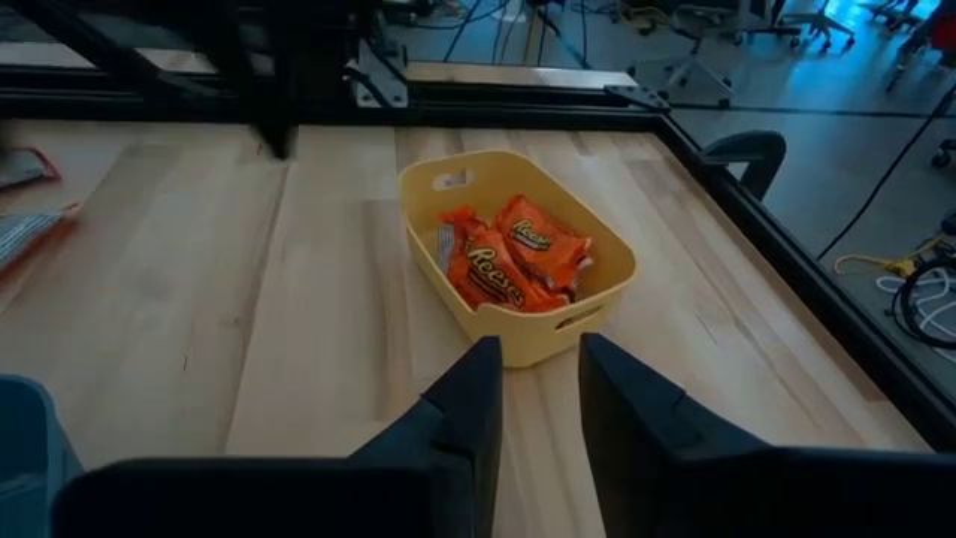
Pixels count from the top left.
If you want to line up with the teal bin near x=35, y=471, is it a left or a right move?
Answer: Left.
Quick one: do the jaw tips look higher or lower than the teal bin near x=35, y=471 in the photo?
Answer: Higher.
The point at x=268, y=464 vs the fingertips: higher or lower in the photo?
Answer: Lower.
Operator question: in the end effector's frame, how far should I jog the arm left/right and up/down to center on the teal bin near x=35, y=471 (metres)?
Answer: 0.205 m to the left, then 0.099 m down.
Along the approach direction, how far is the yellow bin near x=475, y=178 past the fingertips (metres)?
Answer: Roughly 0.262 m.
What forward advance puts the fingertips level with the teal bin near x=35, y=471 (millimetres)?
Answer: Roughly 70 mm.
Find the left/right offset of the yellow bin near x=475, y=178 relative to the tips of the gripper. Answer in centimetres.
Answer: 1.6 cm to the left.
